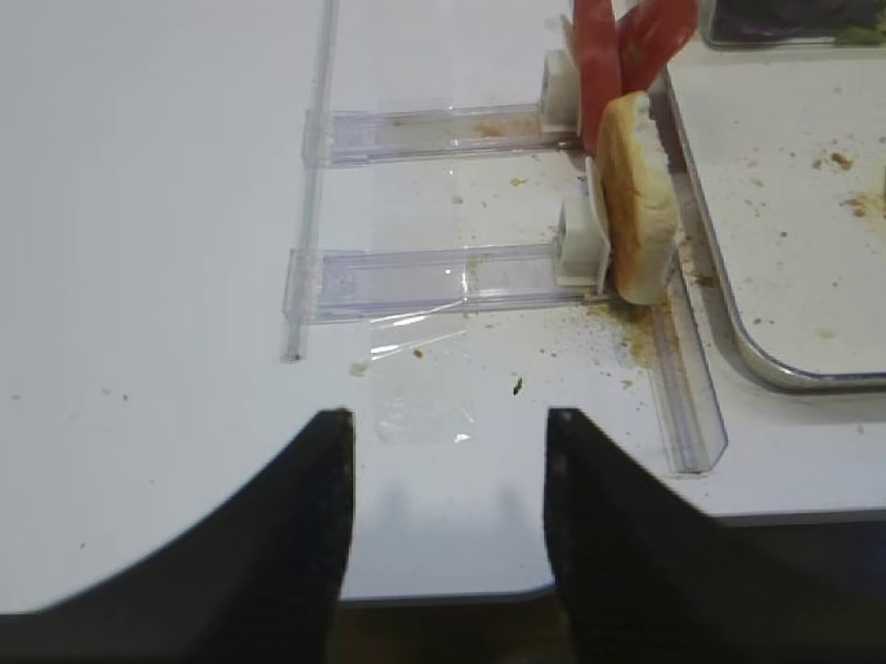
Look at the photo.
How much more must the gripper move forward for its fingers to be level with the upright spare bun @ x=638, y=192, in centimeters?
14.7
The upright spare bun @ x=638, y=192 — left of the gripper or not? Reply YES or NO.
NO
